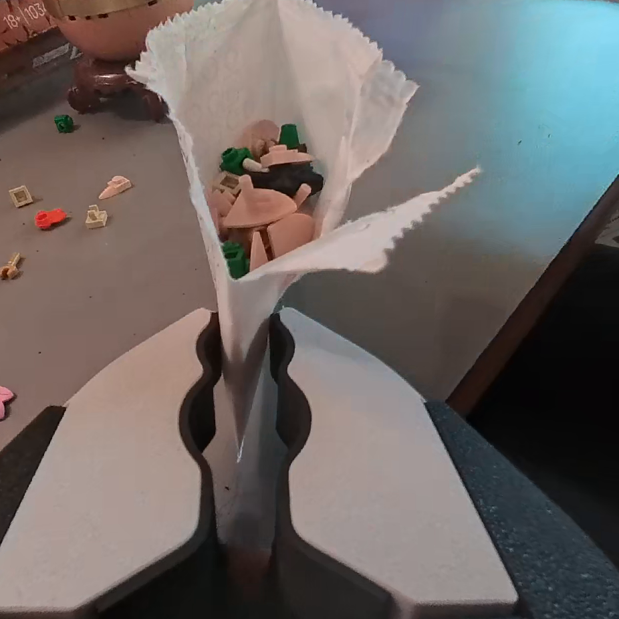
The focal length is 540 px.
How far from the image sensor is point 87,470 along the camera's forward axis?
7.7cm

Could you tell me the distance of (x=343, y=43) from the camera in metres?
0.134

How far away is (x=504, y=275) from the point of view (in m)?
0.189

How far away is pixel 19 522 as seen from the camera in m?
0.068

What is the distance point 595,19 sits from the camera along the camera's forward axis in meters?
0.334

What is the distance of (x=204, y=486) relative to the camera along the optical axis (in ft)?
0.249

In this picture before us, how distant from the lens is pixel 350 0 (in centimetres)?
41.2

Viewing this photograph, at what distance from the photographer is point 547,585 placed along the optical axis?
6.7 cm
